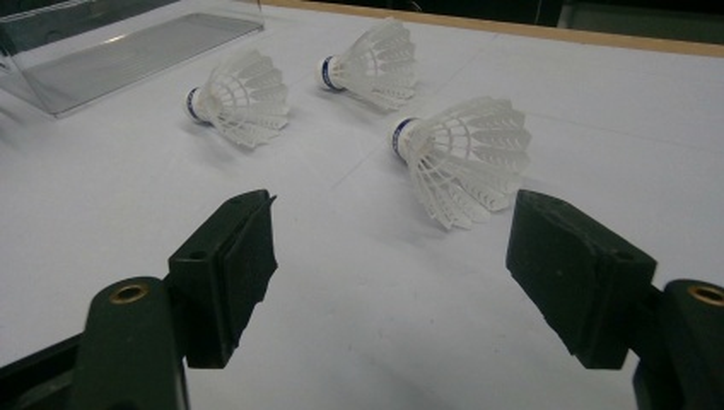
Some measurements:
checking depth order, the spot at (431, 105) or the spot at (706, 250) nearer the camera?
the spot at (706, 250)
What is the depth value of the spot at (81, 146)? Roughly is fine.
~28 cm
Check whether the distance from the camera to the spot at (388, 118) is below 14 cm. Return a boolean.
false
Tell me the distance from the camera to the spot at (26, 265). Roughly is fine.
~19 cm
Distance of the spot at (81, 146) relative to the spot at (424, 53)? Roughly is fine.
~30 cm
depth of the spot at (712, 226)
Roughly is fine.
~17 cm
